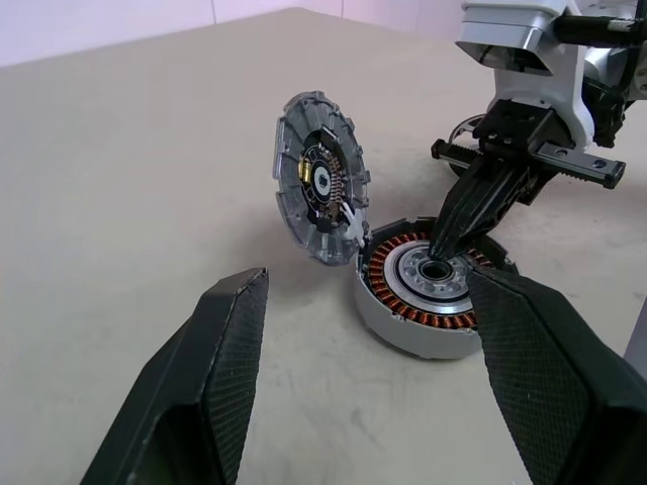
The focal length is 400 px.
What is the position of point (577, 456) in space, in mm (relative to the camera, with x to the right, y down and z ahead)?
(39, 33, 60)

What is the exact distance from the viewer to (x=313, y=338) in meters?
0.189

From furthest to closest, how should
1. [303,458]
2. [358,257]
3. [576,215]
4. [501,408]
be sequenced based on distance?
[576,215], [358,257], [303,458], [501,408]

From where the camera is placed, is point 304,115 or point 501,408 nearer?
point 501,408

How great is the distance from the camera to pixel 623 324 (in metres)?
0.197

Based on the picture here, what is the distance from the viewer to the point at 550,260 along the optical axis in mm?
230

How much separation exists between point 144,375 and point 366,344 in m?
0.135

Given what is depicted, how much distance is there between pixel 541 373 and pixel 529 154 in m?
0.158

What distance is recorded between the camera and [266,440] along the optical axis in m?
0.152

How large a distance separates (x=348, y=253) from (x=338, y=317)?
0.037 meters

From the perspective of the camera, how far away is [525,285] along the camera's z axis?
0.079 metres

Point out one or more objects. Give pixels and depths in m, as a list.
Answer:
- lid (318, 189): 0.172 m

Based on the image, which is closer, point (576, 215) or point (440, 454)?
point (440, 454)

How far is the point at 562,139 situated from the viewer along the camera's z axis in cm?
20.6

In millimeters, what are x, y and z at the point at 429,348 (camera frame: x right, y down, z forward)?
(46, 45, 172)

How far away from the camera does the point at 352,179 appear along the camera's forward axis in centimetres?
18.8

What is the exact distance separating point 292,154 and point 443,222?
9.3cm

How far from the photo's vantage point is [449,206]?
8.15 inches
